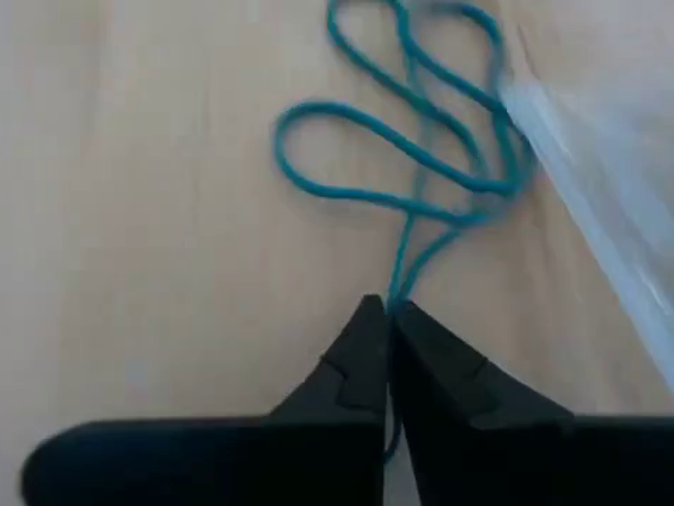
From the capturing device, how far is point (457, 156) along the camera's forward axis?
13.1 cm

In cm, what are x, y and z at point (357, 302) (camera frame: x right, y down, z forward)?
(0.5, 1.2, 11.1)

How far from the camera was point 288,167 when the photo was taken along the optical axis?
0.119m

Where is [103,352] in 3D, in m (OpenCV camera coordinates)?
(-0.050, 0.021, 0.099)

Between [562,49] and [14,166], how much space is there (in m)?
0.167

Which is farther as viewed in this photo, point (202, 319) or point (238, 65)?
point (238, 65)

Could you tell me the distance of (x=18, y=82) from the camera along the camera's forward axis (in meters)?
0.118

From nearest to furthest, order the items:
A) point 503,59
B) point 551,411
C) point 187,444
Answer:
point 187,444 → point 551,411 → point 503,59

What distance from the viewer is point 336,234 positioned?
0.117 m

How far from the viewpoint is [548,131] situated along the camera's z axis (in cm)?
13.8

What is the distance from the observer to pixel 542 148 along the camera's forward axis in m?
0.136

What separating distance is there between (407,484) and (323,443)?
7.5 centimetres

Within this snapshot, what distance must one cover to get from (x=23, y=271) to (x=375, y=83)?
103mm

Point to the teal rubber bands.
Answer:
(388, 132)

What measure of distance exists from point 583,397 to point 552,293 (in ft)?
0.088

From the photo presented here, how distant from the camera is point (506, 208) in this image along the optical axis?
12.7 centimetres

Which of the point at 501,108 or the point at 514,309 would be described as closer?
the point at 514,309

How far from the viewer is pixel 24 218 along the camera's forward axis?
106 millimetres
